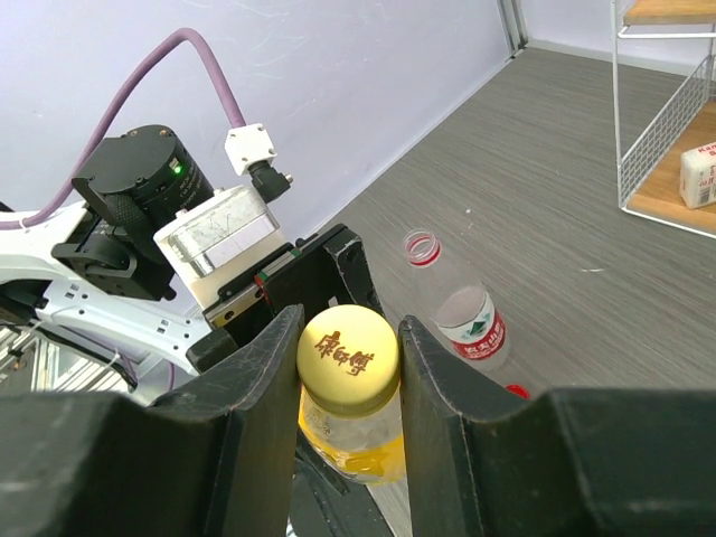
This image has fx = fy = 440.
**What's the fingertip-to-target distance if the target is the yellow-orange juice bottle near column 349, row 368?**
about 2.8cm

